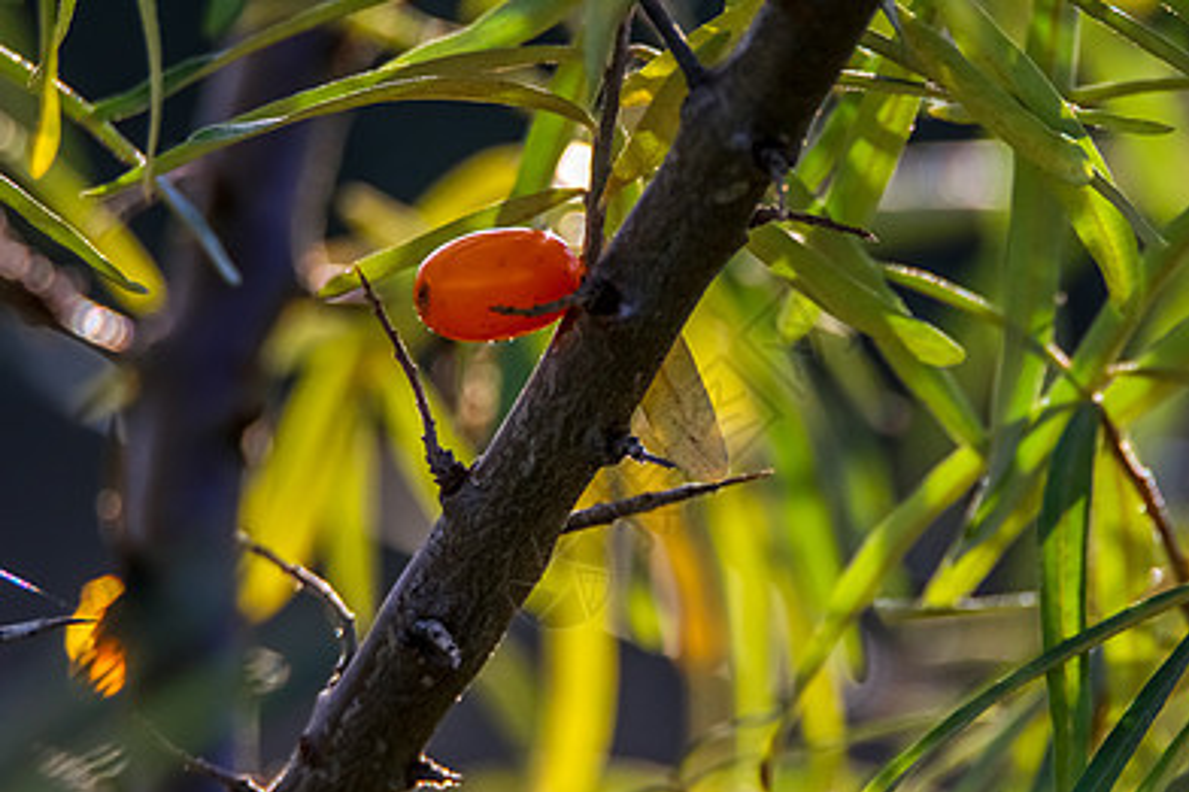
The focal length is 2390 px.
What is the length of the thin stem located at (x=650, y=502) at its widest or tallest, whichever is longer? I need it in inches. Approximately 0.5 inches.
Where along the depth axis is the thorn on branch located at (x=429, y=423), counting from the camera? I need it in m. Approximately 0.135 meters.
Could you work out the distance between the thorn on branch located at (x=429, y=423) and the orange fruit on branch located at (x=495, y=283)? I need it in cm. Approximately 0.9 centimeters.
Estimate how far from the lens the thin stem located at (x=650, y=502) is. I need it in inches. Approximately 5.3 inches.
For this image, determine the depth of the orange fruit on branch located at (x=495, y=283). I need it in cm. Approximately 13.7 centimeters.
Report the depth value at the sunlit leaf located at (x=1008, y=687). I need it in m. Approximately 0.143 meters.
